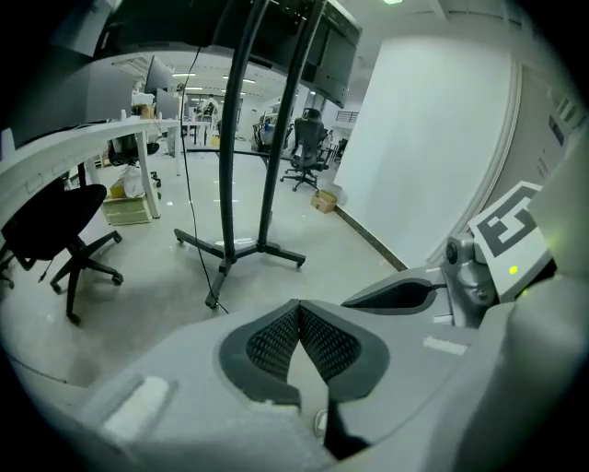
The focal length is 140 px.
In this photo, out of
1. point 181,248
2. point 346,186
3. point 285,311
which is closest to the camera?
point 285,311

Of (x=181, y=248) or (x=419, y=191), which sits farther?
(x=419, y=191)

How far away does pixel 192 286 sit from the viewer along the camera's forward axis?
59.2cm

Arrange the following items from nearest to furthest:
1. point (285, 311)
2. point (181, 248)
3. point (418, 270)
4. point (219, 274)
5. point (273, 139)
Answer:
point (285, 311), point (418, 270), point (273, 139), point (219, 274), point (181, 248)

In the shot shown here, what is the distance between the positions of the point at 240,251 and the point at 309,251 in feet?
1.70

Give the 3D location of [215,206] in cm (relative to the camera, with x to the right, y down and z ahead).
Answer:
(-75.2, -24.7, 120.1)

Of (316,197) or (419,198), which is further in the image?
(316,197)

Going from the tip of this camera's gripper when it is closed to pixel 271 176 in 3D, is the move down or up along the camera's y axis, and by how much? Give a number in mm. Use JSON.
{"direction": "up", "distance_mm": 294}

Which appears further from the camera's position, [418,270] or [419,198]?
[419,198]

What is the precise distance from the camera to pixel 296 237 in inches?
44.93

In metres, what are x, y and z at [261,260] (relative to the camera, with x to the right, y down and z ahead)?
(-0.214, 0.174, 0.862)

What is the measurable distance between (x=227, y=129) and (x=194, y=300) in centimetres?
72.9

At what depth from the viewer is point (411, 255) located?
39.63 inches

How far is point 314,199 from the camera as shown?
1.69 metres

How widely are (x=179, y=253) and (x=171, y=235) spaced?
201 millimetres

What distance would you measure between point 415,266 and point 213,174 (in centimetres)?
267.2

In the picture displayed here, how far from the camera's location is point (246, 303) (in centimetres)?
62.0

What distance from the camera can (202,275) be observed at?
2.165ft

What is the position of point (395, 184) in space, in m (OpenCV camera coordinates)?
(0.904, -0.437, 1.066)

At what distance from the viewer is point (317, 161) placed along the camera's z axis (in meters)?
1.86

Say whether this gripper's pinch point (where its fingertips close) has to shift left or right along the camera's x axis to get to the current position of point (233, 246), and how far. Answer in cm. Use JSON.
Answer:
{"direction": "left", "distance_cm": 31.4}

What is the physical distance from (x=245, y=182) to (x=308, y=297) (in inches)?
67.62

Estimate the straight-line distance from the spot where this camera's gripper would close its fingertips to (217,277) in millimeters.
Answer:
607

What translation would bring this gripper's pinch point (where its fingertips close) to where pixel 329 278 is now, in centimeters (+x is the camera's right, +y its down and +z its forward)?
(21.3, 24.9, 76.8)

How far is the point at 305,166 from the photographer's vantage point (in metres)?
1.78

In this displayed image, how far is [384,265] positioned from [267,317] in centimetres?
136.0

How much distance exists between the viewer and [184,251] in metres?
0.73
